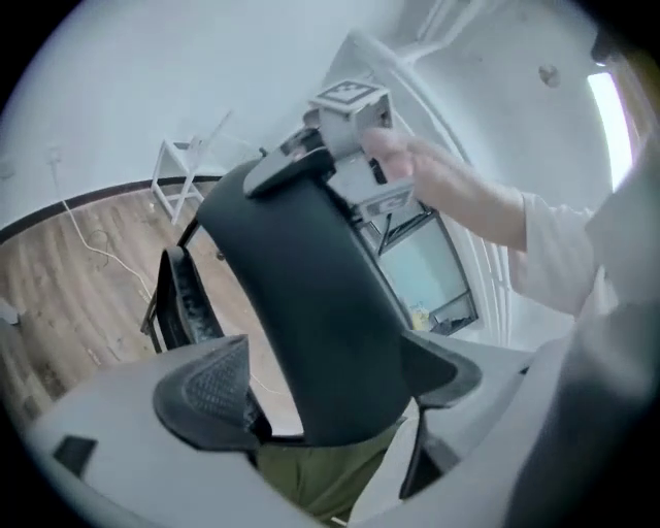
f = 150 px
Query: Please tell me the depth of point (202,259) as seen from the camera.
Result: 93.9 centimeters
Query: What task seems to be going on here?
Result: A large dark curved panel seems to be being gripped and handled with hand-held grippers.
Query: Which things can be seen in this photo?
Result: Dark curved panel, hand, marker-covered device, white stool-like frame, black chair, cable, wood-look floor
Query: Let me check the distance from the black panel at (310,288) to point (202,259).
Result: 118.3 centimeters
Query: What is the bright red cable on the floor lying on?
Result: The cable is white, not red, and it lies on a wood-look floor.
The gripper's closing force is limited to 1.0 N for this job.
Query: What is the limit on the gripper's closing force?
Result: 1.0 N
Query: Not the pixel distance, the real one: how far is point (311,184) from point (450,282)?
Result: 333.1 centimeters
